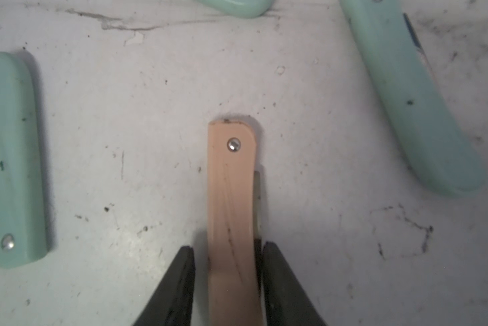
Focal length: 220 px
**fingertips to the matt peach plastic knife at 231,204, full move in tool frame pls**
0.002 m to the right / 0.022 m up / 0.007 m forward.

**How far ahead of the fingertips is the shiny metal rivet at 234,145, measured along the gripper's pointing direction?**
0.020 m.

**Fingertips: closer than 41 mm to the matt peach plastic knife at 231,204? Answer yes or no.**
Yes.

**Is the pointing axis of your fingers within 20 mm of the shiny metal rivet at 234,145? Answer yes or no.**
No.

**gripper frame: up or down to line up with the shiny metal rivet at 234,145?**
Up.

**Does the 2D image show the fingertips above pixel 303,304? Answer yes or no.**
Yes.

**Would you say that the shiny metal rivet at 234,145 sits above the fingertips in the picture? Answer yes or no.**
Yes.

